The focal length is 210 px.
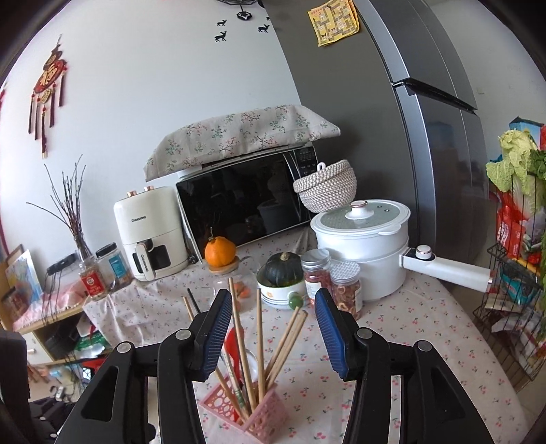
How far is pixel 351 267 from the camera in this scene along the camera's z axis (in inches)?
14.79

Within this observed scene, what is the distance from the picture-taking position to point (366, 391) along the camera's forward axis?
0.157 ft

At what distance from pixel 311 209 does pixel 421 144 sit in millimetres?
373

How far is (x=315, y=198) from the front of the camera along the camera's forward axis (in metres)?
0.506

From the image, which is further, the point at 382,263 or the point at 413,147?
the point at 413,147

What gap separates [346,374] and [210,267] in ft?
1.613

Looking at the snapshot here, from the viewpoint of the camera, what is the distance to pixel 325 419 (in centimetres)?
21.8

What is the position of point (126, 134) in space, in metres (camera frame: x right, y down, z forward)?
(-0.658, -0.469, 0.670)

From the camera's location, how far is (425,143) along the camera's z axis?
41.3cm

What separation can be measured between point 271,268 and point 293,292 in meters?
0.086

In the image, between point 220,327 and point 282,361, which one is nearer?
point 220,327

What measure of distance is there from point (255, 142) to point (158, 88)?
2.079 ft

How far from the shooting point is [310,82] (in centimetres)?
72.9

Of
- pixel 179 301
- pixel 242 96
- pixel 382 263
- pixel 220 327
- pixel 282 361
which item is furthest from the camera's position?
pixel 242 96

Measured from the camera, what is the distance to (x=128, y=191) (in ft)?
2.423

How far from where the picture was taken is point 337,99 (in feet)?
2.124

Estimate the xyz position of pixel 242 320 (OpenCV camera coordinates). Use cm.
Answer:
(-7.9, 19.5, 48.7)

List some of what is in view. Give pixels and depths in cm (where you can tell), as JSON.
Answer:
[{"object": "holder", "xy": [254, 415], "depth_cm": 17.3}, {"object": "long handle", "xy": [455, 272]}, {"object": "chopsticks", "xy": [260, 342]}]
